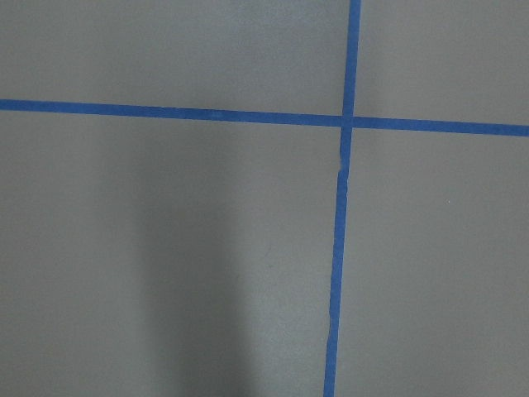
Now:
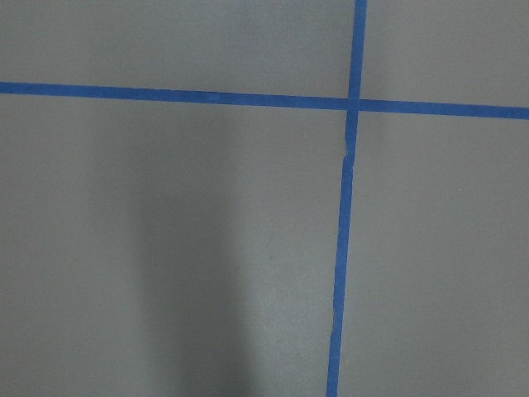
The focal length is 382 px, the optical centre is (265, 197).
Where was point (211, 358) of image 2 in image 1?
[212, 363]
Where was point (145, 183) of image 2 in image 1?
[150, 195]
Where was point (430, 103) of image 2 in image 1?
[419, 120]
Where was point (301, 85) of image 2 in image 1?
[298, 103]
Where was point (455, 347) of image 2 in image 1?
[447, 354]
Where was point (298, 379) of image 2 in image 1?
[296, 384]
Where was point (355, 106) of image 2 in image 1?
[349, 123]
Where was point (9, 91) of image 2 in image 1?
[24, 109]
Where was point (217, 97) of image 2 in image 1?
[219, 114]
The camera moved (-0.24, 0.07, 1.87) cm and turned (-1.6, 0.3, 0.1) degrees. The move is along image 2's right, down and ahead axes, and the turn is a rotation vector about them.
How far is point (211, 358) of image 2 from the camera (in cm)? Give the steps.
Same point in image 1: (212, 363)
Lens distortion: small
Without the rotation = (212, 363) rotated by (1.6, -0.3, -0.1) degrees = (211, 351)
Disparity in y = 351 - 358 = -7 px, too small to triangulate
Depth by eye ≈ 35.8 cm
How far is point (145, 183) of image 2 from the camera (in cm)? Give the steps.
Same point in image 1: (150, 195)
Lens distortion: small
Without the rotation = (150, 195) rotated by (1.6, -0.3, -0.1) degrees = (148, 185)
Disparity in x = 148 - 145 = 3 px, too small to triangulate
Depth by eye ≈ 34.4 cm
